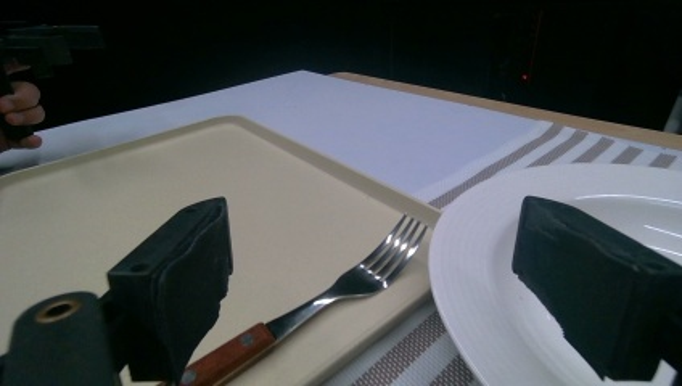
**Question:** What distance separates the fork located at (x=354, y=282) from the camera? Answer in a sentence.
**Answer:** The camera is 19.7 centimeters from the fork located at (x=354, y=282).

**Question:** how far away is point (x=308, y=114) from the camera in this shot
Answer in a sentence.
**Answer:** It's roughly 47.7 centimeters from the lens.

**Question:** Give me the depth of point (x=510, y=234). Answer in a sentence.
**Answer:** That's 19.1 centimeters.

